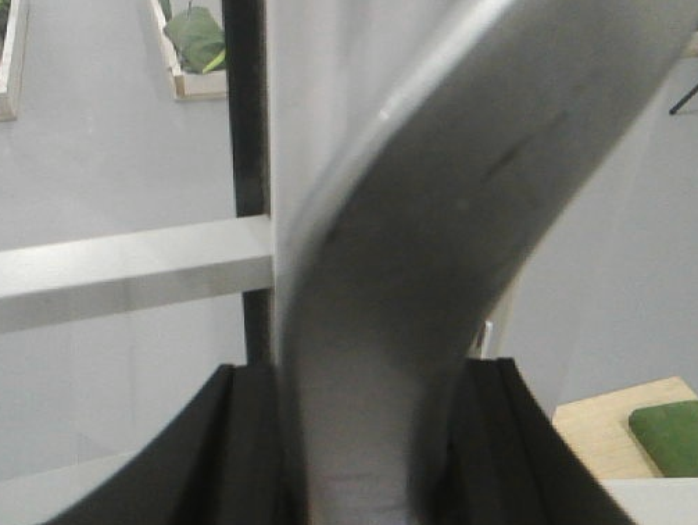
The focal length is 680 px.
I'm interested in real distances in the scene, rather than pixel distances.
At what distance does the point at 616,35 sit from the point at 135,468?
75 mm

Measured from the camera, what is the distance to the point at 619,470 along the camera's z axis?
121.2 cm

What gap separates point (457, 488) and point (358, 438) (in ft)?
0.045

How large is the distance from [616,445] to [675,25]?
132.4 centimetres

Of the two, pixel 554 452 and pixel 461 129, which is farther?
pixel 554 452

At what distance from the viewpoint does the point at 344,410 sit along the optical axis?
88 millimetres

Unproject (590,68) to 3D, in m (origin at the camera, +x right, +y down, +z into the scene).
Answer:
(0.024, -0.019, 0.066)

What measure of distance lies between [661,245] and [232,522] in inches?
74.79

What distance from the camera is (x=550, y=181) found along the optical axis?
0.238ft

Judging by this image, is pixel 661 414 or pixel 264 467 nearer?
pixel 264 467

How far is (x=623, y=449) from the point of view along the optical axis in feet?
4.115

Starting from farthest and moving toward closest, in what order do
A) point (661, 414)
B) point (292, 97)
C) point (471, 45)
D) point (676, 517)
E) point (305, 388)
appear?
point (661, 414) → point (676, 517) → point (292, 97) → point (305, 388) → point (471, 45)

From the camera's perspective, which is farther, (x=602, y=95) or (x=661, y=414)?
(x=661, y=414)

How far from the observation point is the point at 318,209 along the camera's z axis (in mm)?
71

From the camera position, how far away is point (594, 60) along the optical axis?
6.6cm

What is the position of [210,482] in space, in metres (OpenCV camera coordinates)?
(-0.018, 0.028, 0.090)

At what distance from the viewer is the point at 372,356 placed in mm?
82

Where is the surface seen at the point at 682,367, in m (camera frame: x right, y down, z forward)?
(0.702, 0.221, 1.453)

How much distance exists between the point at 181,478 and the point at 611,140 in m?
0.063

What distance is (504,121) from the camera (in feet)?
0.219

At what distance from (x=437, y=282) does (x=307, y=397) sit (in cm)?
2.4

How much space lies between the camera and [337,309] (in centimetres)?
7.8

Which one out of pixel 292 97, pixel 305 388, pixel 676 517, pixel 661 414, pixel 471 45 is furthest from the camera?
pixel 661 414
